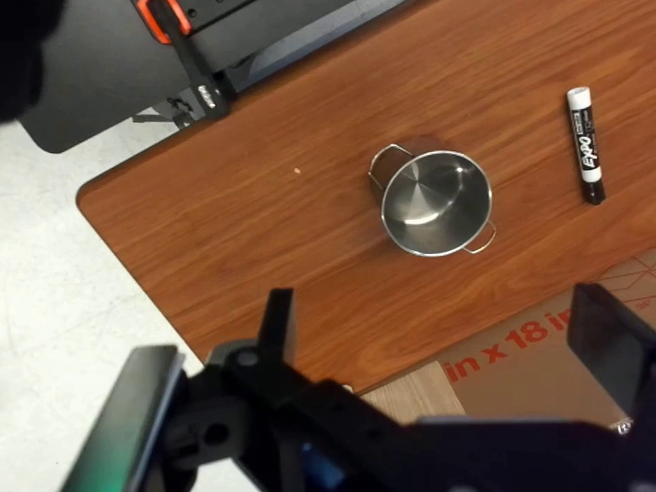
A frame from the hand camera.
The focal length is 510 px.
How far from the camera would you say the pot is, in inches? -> approx. 19.9 in
